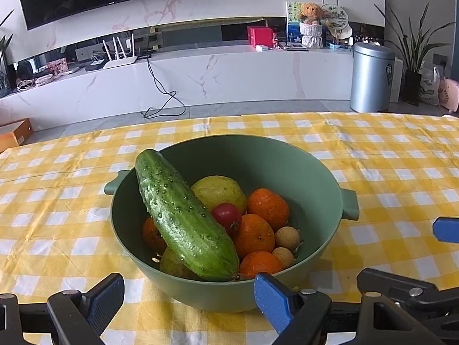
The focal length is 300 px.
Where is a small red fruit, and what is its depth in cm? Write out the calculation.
Position in the image: (226, 215)
Edges: (218, 204), (238, 228)
Size in pixels = √((238 - 218)² + (228 - 204)²) = 31 px
Real size ≈ 2.7 cm
Distance = focal length × real size / size in pixels = 300 × 2.7 / 31 = 26.1 cm
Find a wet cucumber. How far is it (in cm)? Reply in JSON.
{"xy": [184, 216], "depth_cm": 20.4}
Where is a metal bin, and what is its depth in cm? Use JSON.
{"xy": [372, 77], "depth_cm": 127.8}
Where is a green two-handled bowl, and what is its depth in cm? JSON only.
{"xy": [307, 180], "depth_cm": 28.2}
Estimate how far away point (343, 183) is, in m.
0.362
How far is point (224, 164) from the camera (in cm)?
33.2
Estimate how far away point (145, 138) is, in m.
0.526
